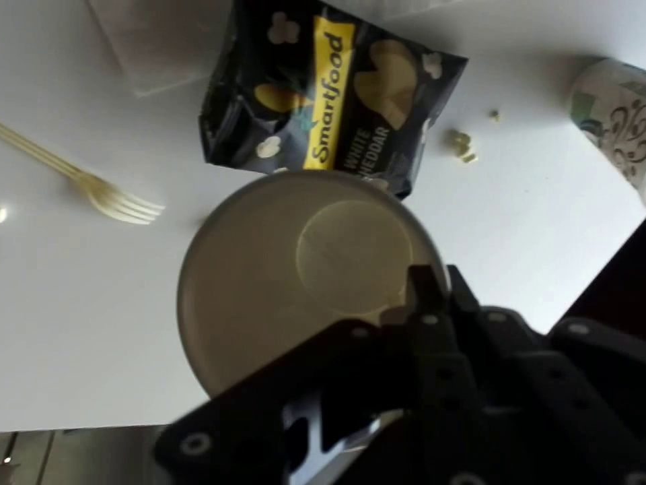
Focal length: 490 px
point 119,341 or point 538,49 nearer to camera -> point 538,49
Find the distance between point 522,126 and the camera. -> 42.9 cm
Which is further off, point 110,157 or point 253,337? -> point 110,157
